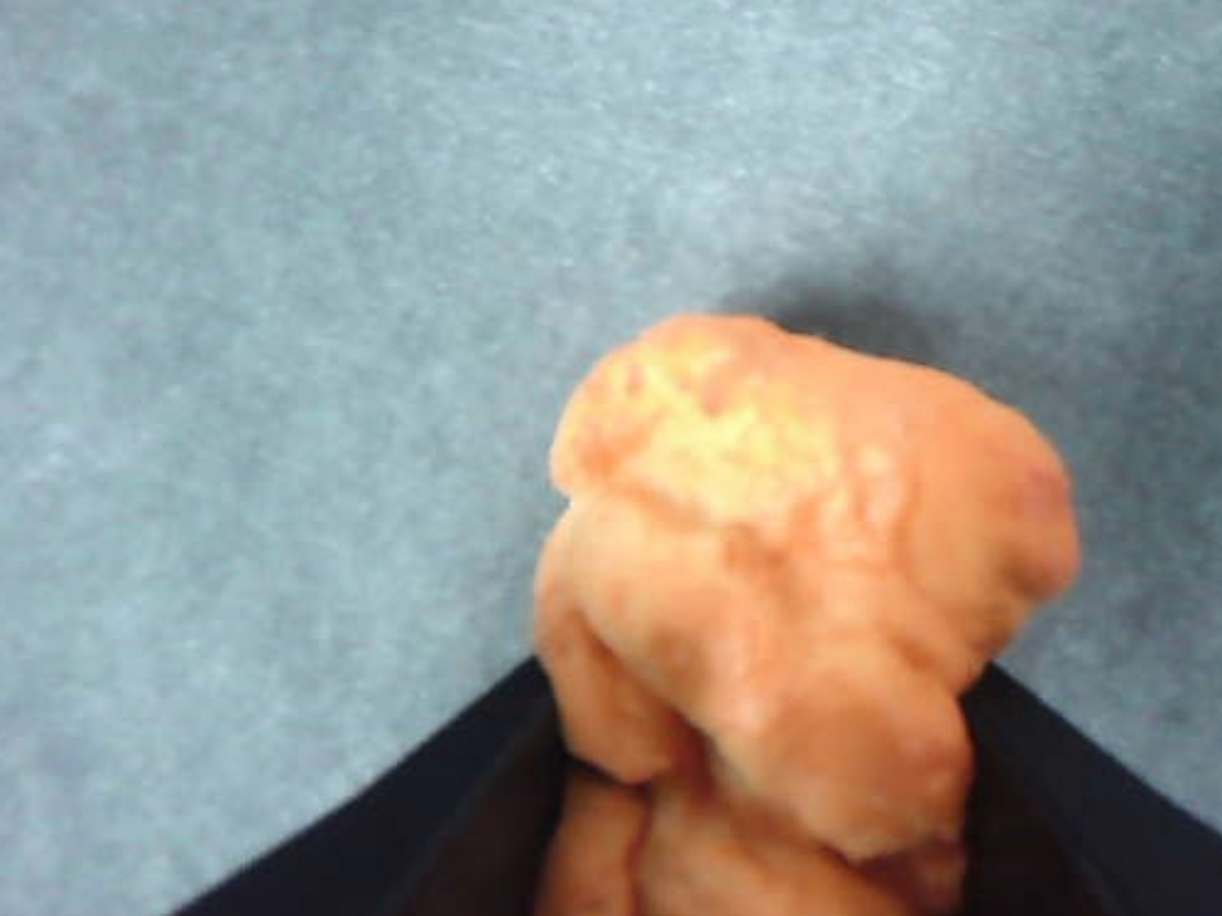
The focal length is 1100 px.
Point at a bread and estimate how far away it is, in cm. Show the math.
Location: (806, 552)
Edge pixels: (537, 650), (985, 664)
Span in pixels = √((985 − 537)² + (664 − 650)²) = 448 px
Physical span ≈ 4.0 cm
Depth = focal length × physical span ÷ span in pixels = 1100 × 4.0 ÷ 448 = 9.8 cm
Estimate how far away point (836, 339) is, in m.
0.139
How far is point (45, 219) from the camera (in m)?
0.152
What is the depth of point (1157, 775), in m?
0.131
